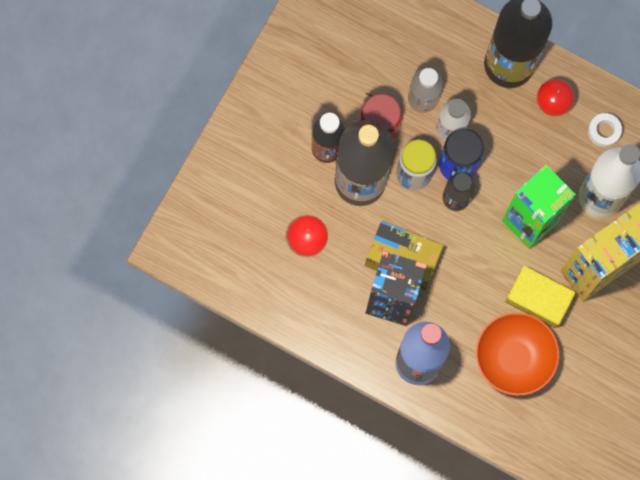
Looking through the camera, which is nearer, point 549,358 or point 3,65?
point 549,358

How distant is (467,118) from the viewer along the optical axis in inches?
138.04

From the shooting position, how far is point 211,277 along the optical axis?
3.545 m

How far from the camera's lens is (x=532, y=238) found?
3496mm

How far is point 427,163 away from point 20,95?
3.606 ft

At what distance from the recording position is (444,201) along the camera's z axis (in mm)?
3565

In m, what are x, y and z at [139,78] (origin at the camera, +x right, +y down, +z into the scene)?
(-0.362, -0.324, 4.239)

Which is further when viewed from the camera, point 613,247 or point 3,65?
point 3,65

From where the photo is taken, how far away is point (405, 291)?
3340mm

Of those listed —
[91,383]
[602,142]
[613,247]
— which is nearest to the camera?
[613,247]

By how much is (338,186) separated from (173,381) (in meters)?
0.757

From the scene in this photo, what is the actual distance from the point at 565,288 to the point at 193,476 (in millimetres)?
940

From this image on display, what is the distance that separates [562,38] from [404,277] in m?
1.102

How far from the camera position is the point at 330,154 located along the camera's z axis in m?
3.534

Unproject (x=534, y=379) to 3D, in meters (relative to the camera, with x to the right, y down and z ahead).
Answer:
(0.356, 0.232, 3.507)

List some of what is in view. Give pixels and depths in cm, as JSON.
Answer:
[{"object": "box", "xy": [403, 248], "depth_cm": 348.8}, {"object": "sponge", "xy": [540, 297], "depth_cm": 351.1}]

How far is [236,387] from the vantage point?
4116 mm

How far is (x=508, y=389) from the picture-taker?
3492mm
